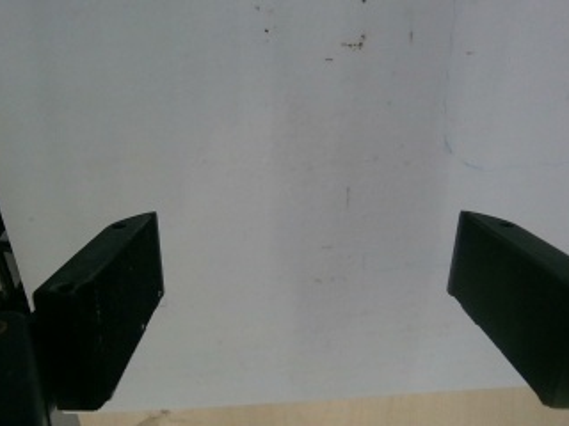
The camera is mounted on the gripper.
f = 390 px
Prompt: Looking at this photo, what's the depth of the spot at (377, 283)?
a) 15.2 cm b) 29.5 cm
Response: b) 29.5 cm

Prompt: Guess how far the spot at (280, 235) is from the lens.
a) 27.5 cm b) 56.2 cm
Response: a) 27.5 cm

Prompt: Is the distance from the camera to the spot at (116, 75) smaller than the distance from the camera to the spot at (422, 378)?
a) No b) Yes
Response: b) Yes

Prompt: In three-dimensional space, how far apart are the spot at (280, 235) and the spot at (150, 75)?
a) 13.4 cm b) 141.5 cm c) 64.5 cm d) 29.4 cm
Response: a) 13.4 cm

